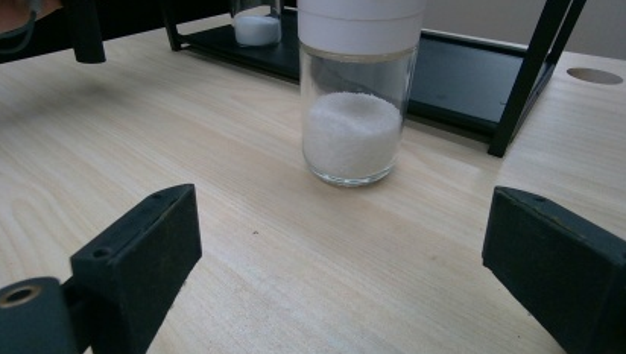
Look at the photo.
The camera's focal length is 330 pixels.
The white-lidded jar at [357, 85] vs the surface at [84, 44]: is the first one nearer the camera? Return JSON.
Answer: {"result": true}
Which one is closer to the lens, the surface at [60, 110] or the surface at [576, 307], in this image? Return JSON.
Answer: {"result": "surface at [576, 307]"}
What's the distance from my viewpoint to the surface at [221, 321] (cm)? Return JSON.
Answer: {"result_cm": 13.4}
Is the surface at [335, 237] farther from the camera than the surface at [93, 66], or is it the other way around? Return JSON.
Answer: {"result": "surface at [93, 66]"}
